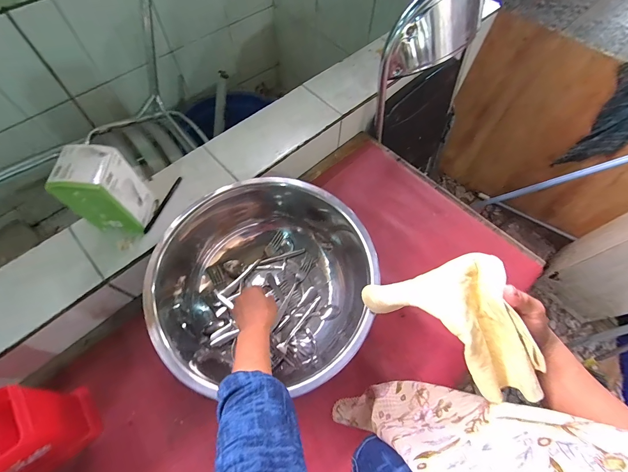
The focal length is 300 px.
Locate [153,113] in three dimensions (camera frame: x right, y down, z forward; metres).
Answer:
(-0.721, -0.550, 1.349)

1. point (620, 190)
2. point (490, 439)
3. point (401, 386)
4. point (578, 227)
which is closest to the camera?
point (490, 439)

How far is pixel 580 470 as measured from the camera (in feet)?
0.623

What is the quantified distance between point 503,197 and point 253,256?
1.425 metres

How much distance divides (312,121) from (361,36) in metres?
0.760

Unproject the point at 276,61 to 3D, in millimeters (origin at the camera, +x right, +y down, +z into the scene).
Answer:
(-197, -926, 1598)

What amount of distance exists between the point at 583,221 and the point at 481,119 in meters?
0.627

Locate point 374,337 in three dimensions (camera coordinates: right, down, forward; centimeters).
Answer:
(11.5, 19.2, 57.3)

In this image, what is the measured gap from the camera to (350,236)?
0.560 meters

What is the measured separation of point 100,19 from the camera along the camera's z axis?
107.1 centimetres

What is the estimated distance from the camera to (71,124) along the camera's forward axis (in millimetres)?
1242

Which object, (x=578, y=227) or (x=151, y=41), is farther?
(x=578, y=227)

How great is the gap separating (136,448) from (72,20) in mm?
1313

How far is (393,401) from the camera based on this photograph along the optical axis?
488 mm

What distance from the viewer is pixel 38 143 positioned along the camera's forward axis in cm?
121.4

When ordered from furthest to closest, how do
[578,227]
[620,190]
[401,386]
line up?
[578,227], [620,190], [401,386]

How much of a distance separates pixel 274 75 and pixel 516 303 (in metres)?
1.719

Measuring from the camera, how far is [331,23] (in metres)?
1.282

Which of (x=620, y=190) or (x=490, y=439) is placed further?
(x=620, y=190)

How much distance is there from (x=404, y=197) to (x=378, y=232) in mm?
109

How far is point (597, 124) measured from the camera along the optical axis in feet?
3.768

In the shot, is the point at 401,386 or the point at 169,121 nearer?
the point at 401,386

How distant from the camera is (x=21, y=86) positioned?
1.049m
